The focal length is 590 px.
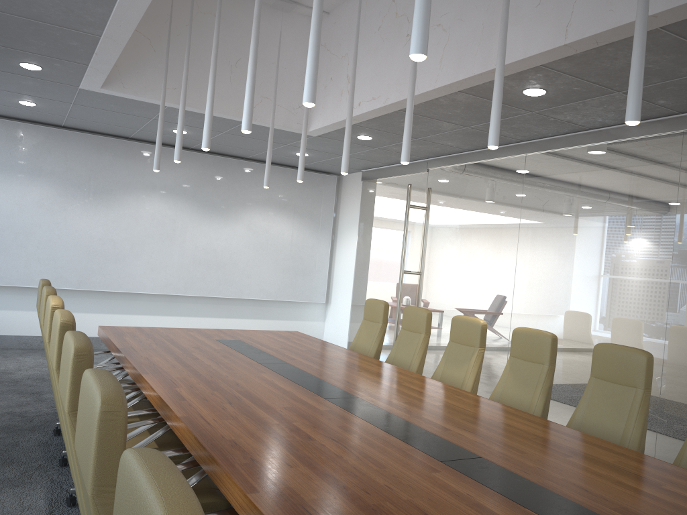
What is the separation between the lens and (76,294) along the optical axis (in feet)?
31.5

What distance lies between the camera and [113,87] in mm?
6751

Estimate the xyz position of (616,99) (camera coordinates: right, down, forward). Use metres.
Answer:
(2.48, -1.44, 5.41)

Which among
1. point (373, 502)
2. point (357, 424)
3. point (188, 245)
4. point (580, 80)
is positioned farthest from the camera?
point (188, 245)

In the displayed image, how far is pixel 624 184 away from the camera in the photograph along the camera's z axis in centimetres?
618

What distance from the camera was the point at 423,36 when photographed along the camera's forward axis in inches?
91.2

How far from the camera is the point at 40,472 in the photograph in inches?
178

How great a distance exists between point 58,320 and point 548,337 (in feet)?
11.4

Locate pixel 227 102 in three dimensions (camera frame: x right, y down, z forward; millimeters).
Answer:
(-1447, -1922, 7395)

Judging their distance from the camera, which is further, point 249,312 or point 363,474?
point 249,312

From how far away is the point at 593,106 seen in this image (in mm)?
5696

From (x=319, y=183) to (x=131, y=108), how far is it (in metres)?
4.44

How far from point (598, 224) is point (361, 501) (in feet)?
16.7

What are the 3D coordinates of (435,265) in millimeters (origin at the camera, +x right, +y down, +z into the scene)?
(1358, 114, 8825)

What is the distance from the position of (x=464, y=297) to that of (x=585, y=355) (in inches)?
81.7

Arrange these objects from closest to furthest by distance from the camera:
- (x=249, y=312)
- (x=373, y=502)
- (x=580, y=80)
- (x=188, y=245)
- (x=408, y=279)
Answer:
(x=373, y=502), (x=580, y=80), (x=408, y=279), (x=188, y=245), (x=249, y=312)

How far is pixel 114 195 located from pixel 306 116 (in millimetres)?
4589

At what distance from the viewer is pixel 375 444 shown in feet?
9.91

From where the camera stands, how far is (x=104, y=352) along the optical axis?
5740 mm

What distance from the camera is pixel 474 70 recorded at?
16.6 feet

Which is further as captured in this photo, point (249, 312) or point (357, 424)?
point (249, 312)

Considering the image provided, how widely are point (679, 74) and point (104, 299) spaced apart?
28.2 feet

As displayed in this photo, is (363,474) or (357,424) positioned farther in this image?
(357,424)
